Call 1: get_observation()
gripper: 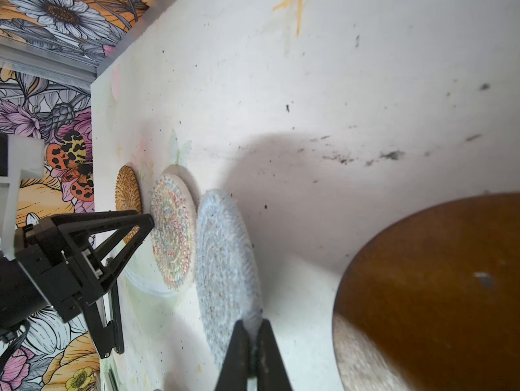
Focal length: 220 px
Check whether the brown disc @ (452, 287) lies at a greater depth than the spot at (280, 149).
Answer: no
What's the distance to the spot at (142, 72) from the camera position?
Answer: around 26.4 centimeters
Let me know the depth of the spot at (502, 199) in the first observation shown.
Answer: around 6.3 centimeters
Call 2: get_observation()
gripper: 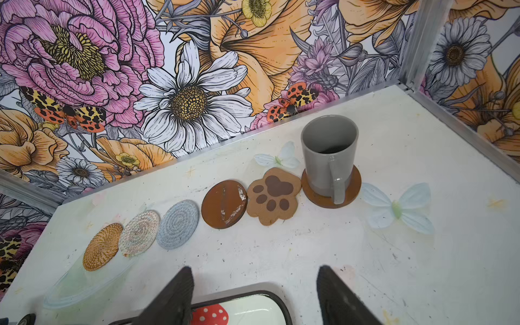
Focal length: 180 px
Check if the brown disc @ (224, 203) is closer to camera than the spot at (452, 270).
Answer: no
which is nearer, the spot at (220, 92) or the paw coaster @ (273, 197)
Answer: the paw coaster @ (273, 197)
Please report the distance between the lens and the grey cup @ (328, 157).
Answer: around 25.6 centimeters
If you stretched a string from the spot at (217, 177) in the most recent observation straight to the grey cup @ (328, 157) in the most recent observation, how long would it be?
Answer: around 29.6 centimeters
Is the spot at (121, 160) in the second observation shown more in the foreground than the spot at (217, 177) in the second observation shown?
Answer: no
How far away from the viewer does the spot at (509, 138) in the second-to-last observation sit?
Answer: around 6.9 centimeters
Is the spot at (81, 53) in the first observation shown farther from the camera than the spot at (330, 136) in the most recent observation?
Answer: yes
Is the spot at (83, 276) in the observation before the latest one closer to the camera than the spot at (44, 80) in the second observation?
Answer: yes
